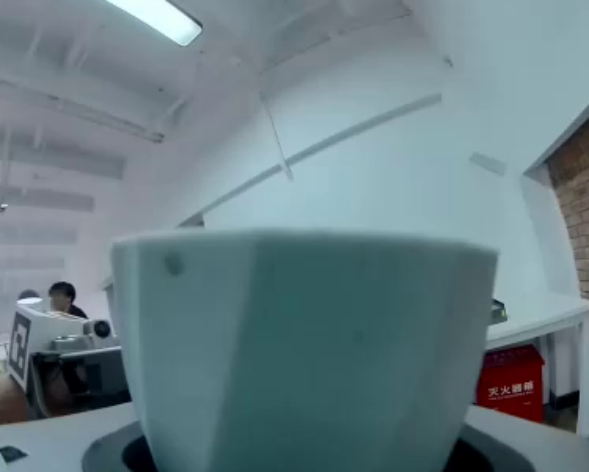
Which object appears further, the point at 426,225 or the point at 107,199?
the point at 107,199

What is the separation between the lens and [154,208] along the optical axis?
107.09 inches

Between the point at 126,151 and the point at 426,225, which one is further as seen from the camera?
the point at 126,151

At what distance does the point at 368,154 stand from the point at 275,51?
134.9 cm

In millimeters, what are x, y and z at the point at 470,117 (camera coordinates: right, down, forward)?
(1042, -752, 1187)

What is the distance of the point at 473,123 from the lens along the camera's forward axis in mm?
1174

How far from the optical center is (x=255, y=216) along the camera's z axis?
2.012 m

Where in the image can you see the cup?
(305,416)

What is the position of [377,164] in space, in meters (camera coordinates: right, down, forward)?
(0.562, -0.498, 1.564)

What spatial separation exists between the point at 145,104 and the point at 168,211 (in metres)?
1.275

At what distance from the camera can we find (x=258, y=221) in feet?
6.536

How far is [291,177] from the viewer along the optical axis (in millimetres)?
1877

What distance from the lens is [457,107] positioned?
48.79 inches

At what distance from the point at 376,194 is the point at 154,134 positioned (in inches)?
105.20

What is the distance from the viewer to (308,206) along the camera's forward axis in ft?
5.844

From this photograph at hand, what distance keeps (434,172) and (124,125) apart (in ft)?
9.978

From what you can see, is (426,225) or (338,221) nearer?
(426,225)

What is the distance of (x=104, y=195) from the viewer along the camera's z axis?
3673 mm
